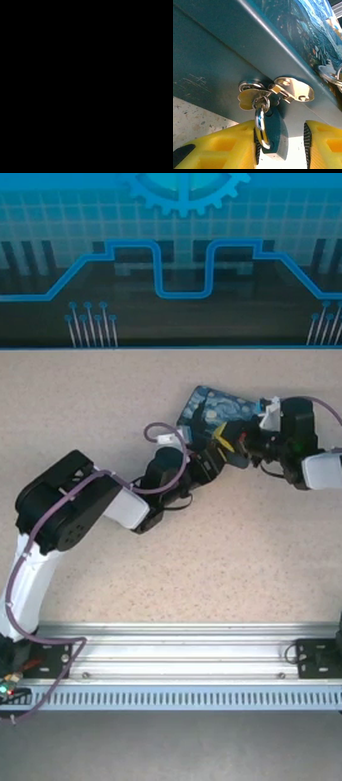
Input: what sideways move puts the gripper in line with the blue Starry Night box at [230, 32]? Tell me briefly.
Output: 1.5 centimeters to the left, more or less.
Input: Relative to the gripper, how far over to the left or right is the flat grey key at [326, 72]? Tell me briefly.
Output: Close to 1.8 centimeters to the right.
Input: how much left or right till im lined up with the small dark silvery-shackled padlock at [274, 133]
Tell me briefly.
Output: Best guess: 0.4 centimeters to the left.
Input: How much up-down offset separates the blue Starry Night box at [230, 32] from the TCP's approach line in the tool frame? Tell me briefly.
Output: Move 6.1 centimeters up.
